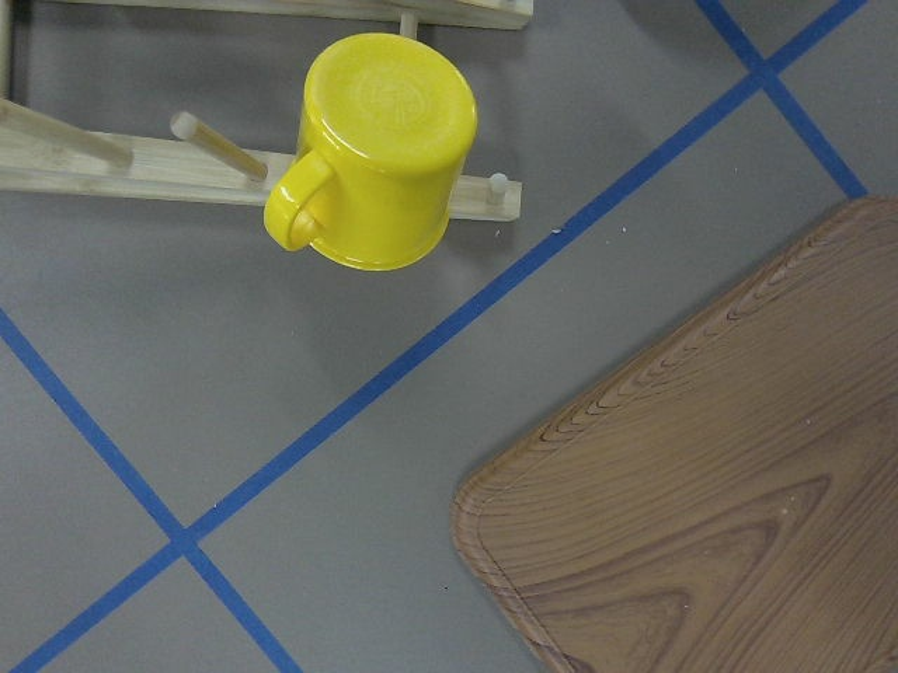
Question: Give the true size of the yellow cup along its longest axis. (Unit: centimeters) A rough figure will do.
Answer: 9cm

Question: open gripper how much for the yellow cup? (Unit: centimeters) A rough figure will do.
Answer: 6cm

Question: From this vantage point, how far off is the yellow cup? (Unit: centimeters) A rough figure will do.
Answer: 24cm

